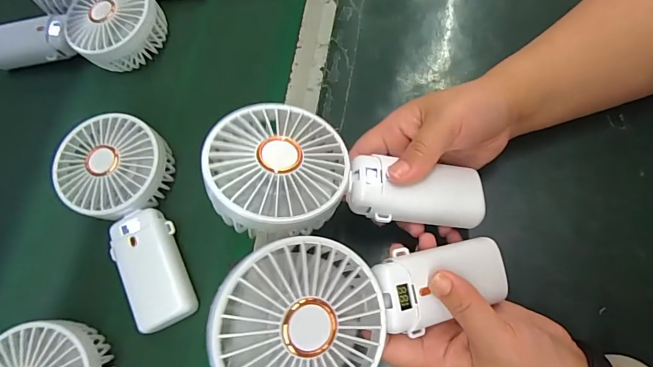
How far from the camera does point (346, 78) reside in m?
0.37

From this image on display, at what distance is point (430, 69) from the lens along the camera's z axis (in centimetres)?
36.1

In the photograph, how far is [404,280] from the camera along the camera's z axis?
0.23m

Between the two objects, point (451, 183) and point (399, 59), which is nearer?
point (451, 183)

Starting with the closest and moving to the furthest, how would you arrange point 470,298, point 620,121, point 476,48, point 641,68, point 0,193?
1. point 470,298
2. point 641,68
3. point 620,121
4. point 476,48
5. point 0,193

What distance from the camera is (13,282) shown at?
1.255 feet

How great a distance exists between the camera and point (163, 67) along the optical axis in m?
0.43

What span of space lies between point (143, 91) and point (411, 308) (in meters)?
0.35

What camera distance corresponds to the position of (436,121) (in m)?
0.25

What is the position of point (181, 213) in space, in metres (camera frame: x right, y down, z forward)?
(-0.125, 0.027, 0.366)

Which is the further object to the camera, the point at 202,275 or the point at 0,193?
the point at 0,193

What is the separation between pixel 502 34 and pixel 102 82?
397mm

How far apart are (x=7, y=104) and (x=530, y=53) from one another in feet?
1.65

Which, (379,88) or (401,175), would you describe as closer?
(401,175)

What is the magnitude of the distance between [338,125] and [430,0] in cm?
16.2

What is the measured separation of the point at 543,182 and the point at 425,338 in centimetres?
17.4

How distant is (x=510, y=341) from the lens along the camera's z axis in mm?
204

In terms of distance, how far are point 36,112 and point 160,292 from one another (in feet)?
0.84

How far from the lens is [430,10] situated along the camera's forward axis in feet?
1.25

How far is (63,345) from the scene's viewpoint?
303mm

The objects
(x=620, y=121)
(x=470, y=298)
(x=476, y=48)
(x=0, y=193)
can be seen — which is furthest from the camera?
(x=0, y=193)

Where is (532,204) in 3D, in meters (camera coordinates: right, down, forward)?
(0.170, 0.017, 0.309)

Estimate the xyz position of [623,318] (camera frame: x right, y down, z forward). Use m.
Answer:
(0.220, 0.100, 0.269)
